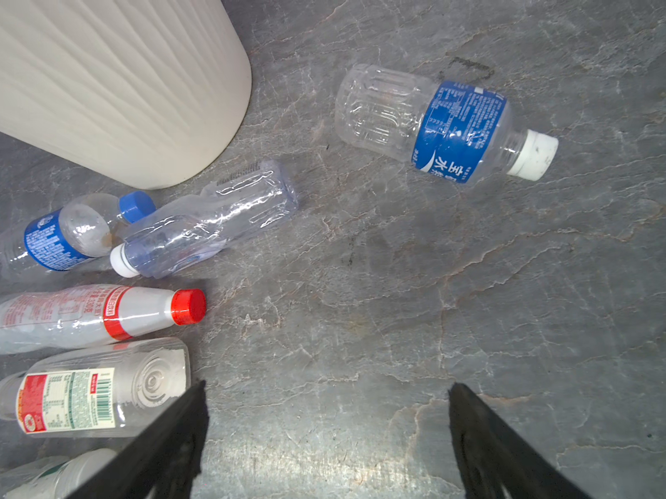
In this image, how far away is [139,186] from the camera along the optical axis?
0.313m

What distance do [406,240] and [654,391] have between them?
18.3cm

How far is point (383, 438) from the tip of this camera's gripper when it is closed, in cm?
15.7

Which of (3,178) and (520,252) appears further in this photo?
(3,178)

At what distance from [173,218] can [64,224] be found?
123 mm

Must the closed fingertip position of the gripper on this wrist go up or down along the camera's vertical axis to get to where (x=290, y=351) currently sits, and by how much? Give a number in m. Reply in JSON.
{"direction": "down", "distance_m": 0.036}

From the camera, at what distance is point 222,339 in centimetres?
26.6

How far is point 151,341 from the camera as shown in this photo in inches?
8.84

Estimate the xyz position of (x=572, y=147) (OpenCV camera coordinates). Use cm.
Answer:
(19.8, -7.9, 23.3)

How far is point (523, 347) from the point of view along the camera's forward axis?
212mm

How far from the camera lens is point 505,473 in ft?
0.220

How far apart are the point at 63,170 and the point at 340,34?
40.1 cm

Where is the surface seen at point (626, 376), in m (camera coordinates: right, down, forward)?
(0.197, 0.080, 0.196)

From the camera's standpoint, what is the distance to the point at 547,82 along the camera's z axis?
250mm

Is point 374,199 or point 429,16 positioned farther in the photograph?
point 429,16

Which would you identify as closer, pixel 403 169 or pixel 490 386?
pixel 490 386

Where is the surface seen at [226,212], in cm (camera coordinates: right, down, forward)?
(-9.1, -3.0, 23.5)

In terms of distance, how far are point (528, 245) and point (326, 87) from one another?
0.241m

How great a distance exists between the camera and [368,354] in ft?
0.768

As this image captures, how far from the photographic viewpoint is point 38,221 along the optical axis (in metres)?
0.275

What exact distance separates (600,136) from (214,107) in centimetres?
34.1

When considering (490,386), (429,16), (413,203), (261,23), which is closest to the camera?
(490,386)

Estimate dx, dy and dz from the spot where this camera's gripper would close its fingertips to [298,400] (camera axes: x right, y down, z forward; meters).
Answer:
(-0.026, 0.071, 0.143)

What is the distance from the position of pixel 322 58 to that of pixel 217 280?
257mm

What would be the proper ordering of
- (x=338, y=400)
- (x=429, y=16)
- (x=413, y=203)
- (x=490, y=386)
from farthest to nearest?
1. (x=429, y=16)
2. (x=413, y=203)
3. (x=338, y=400)
4. (x=490, y=386)

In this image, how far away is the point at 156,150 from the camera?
0.852 feet

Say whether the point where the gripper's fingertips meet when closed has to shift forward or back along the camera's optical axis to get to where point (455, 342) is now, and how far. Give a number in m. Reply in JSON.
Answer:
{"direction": "forward", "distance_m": 0.126}
